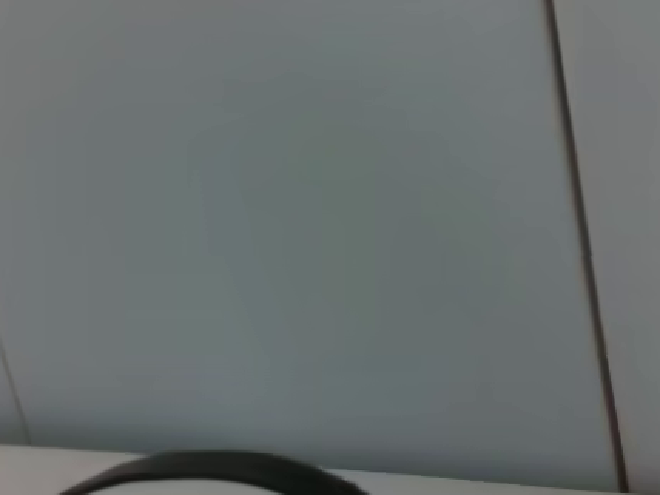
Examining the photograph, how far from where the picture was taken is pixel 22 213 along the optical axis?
1.871 feet

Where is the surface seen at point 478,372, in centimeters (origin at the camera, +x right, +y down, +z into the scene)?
(7.3, 6.2, 46.2)

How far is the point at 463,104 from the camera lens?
0.42m

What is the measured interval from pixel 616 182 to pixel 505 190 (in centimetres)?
4.9

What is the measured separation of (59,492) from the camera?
536mm

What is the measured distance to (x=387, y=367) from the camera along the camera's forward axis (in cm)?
48.6

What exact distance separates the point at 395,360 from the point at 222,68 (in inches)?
6.81

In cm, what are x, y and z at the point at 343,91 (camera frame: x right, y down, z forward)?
(0.6, -7.4, 44.4)

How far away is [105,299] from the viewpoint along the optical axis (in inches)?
22.18

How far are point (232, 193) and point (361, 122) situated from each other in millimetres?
89

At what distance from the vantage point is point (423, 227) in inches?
17.65

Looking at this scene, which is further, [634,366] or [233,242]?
[233,242]

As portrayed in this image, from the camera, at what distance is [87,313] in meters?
0.57

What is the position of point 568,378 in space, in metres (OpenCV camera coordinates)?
(0.112, 0.062, 0.441)

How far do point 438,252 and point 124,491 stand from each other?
227mm

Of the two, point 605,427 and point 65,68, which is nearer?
point 605,427

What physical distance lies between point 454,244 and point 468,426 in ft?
0.32

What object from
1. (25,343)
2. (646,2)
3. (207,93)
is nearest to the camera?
(646,2)

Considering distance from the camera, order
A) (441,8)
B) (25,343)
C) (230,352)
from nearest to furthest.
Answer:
(441,8), (230,352), (25,343)

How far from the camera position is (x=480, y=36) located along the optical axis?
40.4 centimetres

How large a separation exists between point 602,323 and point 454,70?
132mm

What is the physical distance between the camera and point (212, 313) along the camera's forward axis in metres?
0.53

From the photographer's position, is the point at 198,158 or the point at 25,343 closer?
the point at 198,158
